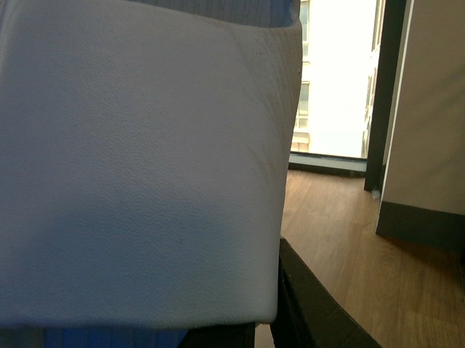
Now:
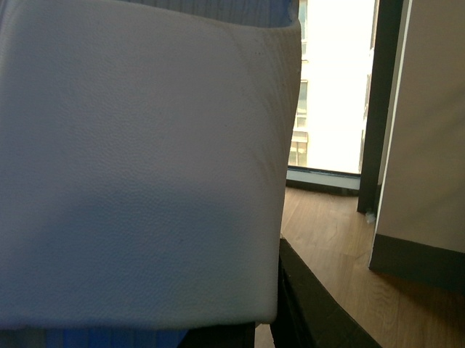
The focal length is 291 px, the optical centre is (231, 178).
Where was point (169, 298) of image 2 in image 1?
moved
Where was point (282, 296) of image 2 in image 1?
on the gripper
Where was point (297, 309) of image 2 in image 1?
on the gripper
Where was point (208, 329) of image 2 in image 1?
on the gripper
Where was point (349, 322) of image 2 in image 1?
on the gripper
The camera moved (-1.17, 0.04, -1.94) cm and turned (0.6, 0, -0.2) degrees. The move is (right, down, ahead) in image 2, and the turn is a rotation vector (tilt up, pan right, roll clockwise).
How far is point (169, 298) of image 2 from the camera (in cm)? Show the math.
In image 1: it moved, so can't triangulate
Estimated depth ≈ 6.2 cm
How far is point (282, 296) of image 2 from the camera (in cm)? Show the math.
In image 1: it moves with the camera, so can't triangulate
Estimated depth ≈ 6.8 cm
